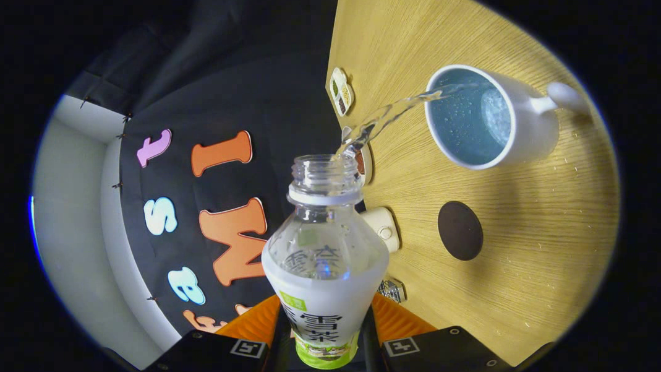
1. Is pixel <318, 293> in excess of 4.6 cm from the lens?
(A) Yes (B) No
(A) Yes
2. Looking at this photo, would you say pixel <260, 221> is nearer to the camera than pixel <404, 93>?
(A) No (B) Yes
(A) No
3. Is it the case that pixel <305, 330> lies farther from the camera than pixel <235, 314>?
(A) No (B) Yes
(A) No
4. how far away is pixel <297, 291> from the camera in this shot
(A) 14.5 cm (B) 7.1 cm
(B) 7.1 cm
5. From this vantage point, how far off is pixel <311, 244>?
(A) 4.5 cm (B) 13.8 cm (C) 7.9 cm (D) 24.4 cm
(C) 7.9 cm
